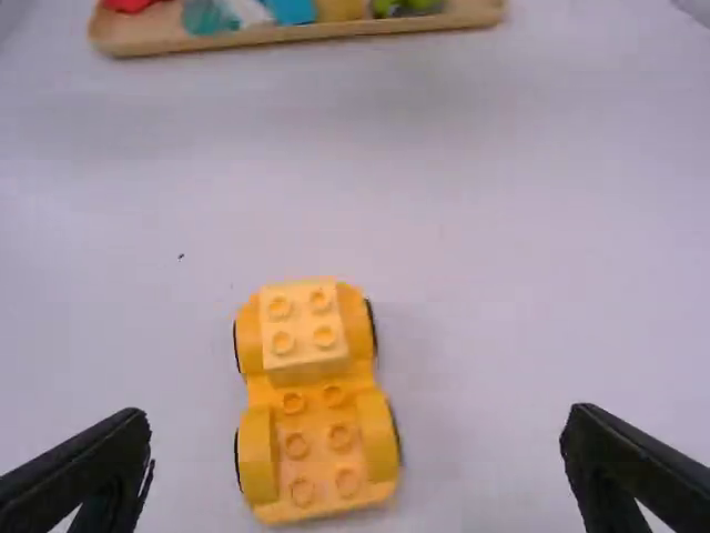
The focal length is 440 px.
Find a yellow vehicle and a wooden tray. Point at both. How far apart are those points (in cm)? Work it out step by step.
Yellow vehicle: at (316, 434), depth ≈ 16.3 cm
Wooden tray: at (279, 37), depth ≈ 37.4 cm
Offset in the image plane ≈ 26.9 cm
Depth offset = 37.4 − 16.3 = 21.1 cm
Straight-line distance = √(offset in the image plane² + depth offset²) = √(26.9² + 21.1²) = 34.2 cm
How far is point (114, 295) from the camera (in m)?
0.228
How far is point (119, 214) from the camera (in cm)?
26.3
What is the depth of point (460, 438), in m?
0.184
